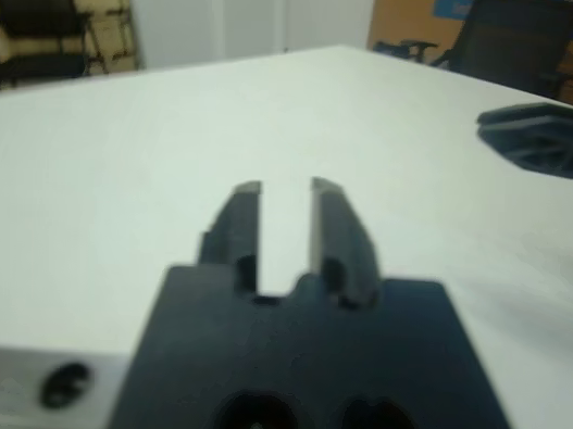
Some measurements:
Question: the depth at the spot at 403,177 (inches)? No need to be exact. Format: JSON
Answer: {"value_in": 13}

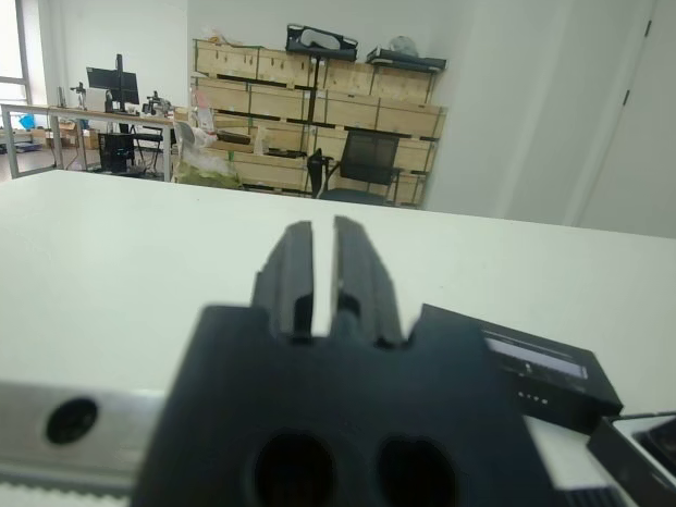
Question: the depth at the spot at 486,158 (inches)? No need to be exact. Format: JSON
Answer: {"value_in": 93}

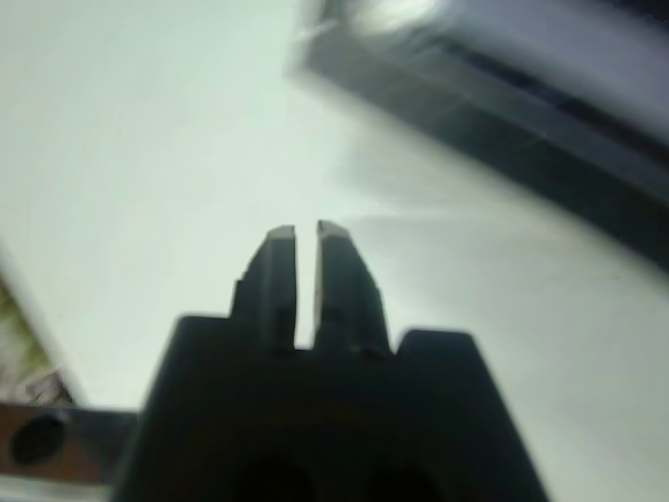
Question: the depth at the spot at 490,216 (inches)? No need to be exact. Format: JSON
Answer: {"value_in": 4}

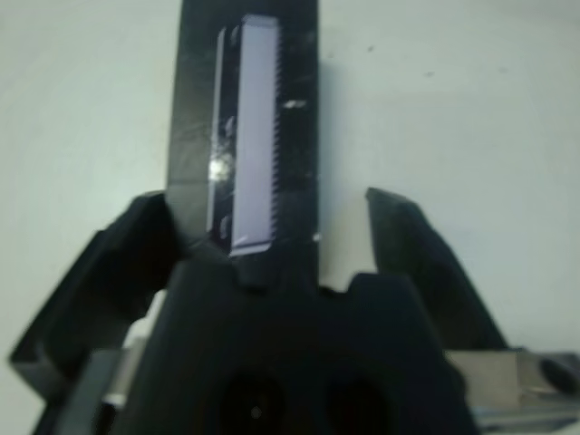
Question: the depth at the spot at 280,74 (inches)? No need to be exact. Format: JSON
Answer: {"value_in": 4}

